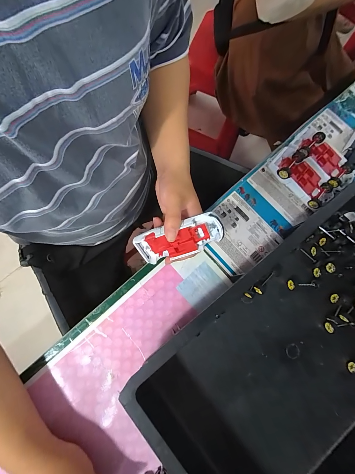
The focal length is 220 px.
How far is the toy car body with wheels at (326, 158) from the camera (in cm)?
41.1
